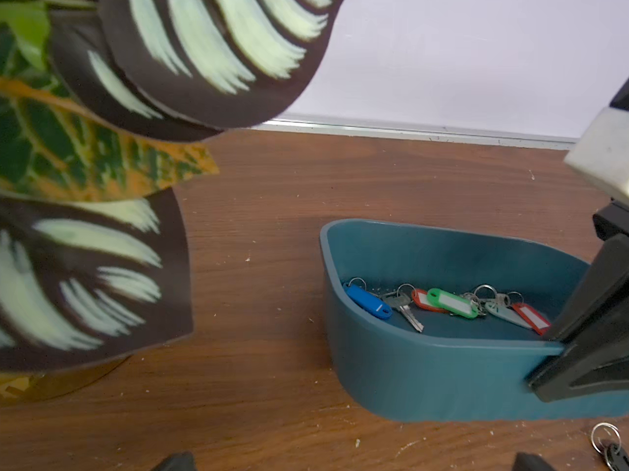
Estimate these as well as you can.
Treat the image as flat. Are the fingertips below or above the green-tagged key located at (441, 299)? Below.
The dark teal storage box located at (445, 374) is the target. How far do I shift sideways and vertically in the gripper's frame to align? Right by 4.9 cm, down by 2.9 cm.
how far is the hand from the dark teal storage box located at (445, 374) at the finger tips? 8.5 cm.
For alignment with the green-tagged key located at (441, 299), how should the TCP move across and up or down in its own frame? Right by 8.5 cm, down by 6.5 cm.
